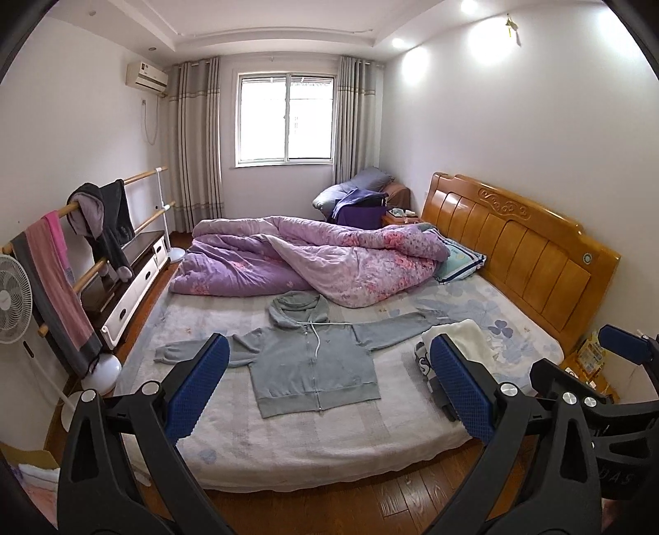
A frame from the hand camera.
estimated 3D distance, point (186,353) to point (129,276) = 1.0 metres
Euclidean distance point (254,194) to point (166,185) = 1.2 metres
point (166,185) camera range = 2.6 metres
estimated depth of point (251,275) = 1.2 metres
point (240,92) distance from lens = 2.5 metres
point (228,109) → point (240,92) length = 0.3 metres
